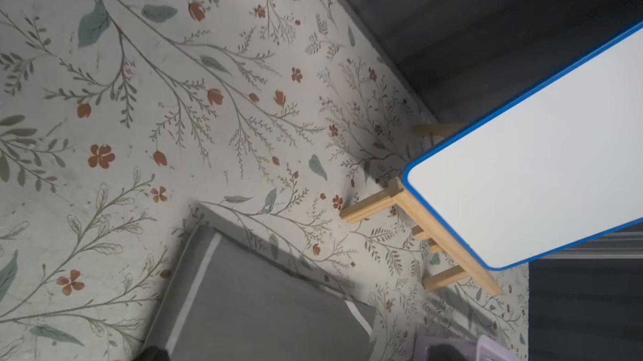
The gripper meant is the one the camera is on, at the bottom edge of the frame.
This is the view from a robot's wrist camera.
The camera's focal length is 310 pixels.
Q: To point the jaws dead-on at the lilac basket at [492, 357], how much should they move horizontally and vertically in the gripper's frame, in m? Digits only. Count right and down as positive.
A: (+0.244, +0.263)
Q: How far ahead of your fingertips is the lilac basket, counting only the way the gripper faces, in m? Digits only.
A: 0.189
